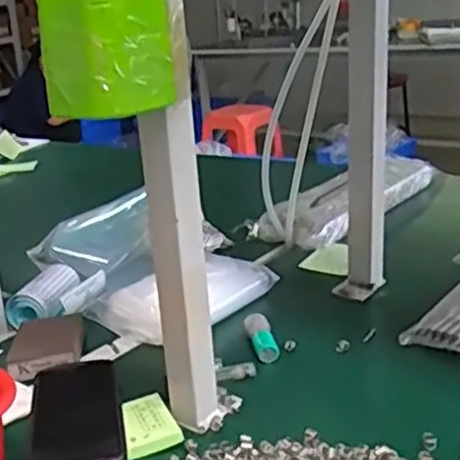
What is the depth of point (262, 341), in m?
0.69
